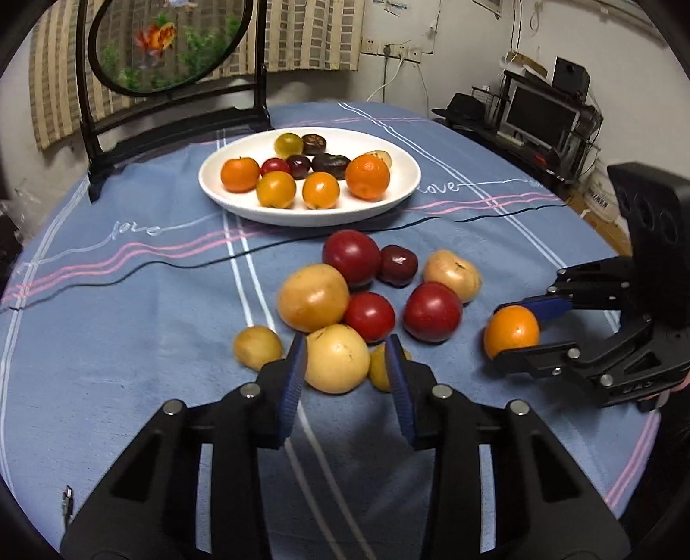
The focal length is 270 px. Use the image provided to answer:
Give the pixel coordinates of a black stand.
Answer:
(173, 43)

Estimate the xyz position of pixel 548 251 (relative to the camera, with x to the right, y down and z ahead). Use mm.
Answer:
(241, -26, 246)

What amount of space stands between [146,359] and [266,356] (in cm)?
8.6

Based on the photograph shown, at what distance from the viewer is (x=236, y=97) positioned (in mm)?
843

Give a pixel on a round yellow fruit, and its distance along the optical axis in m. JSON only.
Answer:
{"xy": [336, 360], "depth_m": 0.123}

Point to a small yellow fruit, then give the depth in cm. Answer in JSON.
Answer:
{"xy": [258, 346], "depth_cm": 13.5}

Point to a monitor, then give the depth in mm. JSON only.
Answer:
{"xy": [543, 116], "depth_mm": 938}

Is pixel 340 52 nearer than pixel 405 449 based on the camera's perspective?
No

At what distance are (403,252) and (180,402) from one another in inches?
6.71

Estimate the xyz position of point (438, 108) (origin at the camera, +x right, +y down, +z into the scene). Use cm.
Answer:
(49.5, -87.0, 114.3)

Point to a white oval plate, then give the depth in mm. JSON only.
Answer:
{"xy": [406, 172], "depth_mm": 296}

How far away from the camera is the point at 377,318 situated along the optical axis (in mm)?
152

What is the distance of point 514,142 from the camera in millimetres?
922

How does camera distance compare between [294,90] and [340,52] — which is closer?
[340,52]

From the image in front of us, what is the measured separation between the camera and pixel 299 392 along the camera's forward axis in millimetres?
99

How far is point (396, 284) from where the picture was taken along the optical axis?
19.7 centimetres

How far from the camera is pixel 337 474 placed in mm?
103

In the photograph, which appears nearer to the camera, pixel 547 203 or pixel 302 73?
pixel 547 203

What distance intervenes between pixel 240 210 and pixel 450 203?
23.0cm

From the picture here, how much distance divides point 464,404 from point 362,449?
0.239 ft

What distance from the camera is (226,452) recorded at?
50mm

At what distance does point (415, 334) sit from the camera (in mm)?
156
